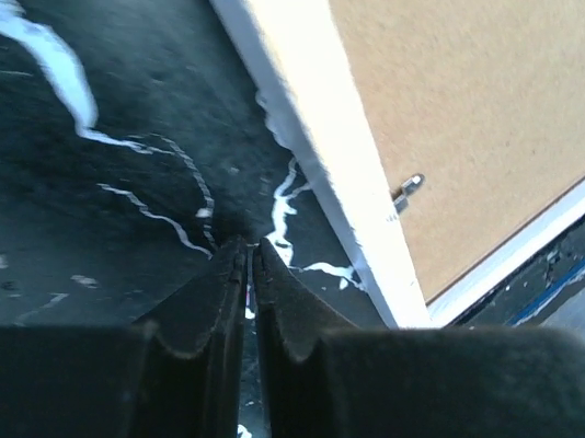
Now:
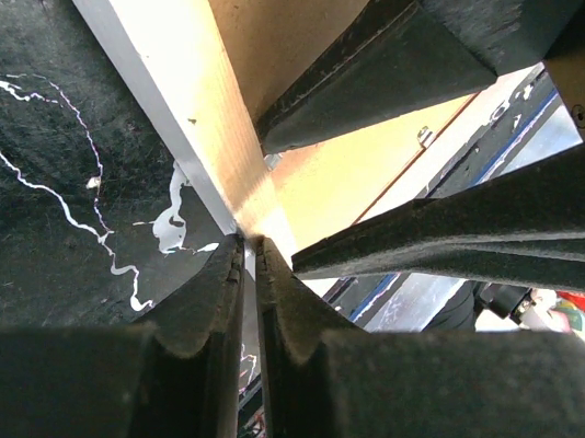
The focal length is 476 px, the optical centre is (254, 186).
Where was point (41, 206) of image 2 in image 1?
[162, 232]
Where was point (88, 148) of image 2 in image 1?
[198, 186]
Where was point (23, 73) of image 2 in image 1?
[143, 134]
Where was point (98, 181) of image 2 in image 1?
[207, 211]
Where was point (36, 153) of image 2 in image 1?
[157, 192]
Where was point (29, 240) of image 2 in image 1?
[153, 258]
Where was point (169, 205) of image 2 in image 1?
[273, 230]
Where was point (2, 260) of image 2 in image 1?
[134, 272]
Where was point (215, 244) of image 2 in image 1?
[322, 264]
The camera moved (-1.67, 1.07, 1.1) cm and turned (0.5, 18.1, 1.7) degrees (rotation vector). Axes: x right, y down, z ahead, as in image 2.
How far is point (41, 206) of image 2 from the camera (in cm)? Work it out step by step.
Match in image 1: (162, 232)
Lens distortion: small
Corrected for the turn = (162, 232) rotated by (-0.5, -18.1, -1.7) degrees = (-9, 248)
Parallax in x = -9 - 41 = -50 px
Pixels from centre = -9 - 254 = -263 px
Depth = (focal length × move right - pixels from centre × move ahead) / parallax = (476 × (-1.67) - (-263) × 1.1) / (-50) = (-794.92 - (-289.3)) / (-50) = -505.62 / (-50) = 10.1 cm
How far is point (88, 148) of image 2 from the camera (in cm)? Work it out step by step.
Match in image 1: (198, 186)
Lens distortion: small
Corrected for the turn = (198, 186) rotated by (-0.5, -18.1, -1.7) degrees = (34, 195)
Parallax in x = 34 - 88 = -54 px
Pixels from centre = 34 - 254 = -220 px
Depth = (focal length × move right - pixels from centre × move ahead) / parallax = (476 × (-1.67) - (-220) × 1.1) / (-54) = (-794.92 - (-242)) / (-54) = -552.92 / (-54) = 10.2 cm
